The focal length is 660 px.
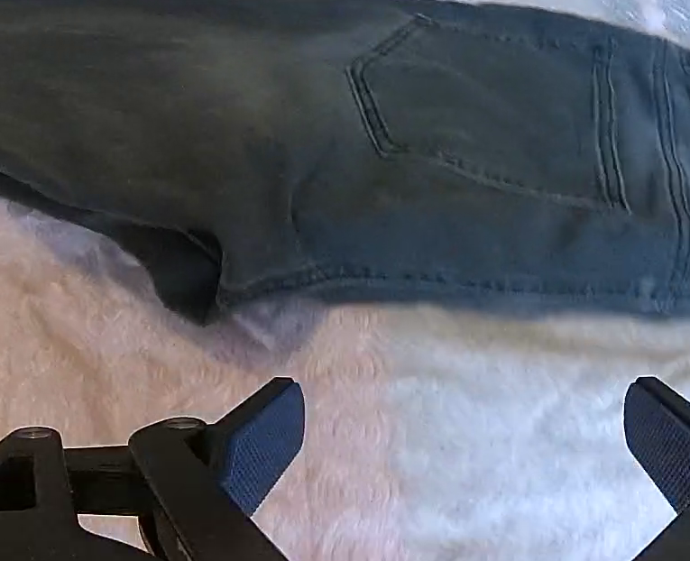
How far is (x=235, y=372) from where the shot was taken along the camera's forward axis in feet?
0.948

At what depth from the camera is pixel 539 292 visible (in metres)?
0.314

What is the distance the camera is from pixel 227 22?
40.7cm

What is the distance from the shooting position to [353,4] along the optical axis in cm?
42.7

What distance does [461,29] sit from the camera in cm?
42.0

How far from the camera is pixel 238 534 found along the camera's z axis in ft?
0.228

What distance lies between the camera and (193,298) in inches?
11.36
